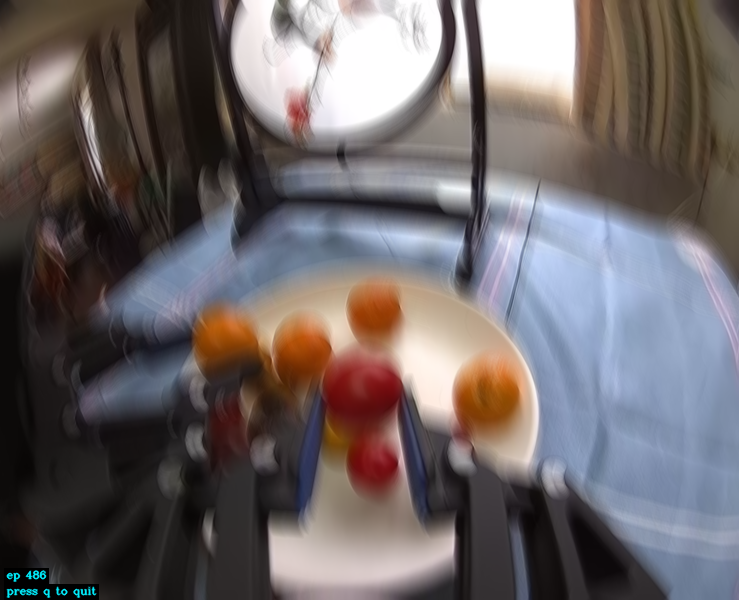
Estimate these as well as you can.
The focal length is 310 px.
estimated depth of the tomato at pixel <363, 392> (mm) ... 105
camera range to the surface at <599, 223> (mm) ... 385
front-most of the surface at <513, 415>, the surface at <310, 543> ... surface at <310, 543>
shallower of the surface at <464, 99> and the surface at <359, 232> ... surface at <359, 232>
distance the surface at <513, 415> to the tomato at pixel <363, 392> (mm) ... 117
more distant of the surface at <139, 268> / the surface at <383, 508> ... surface at <139, 268>
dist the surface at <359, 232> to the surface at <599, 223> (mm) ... 378
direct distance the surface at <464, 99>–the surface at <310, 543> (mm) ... 1071
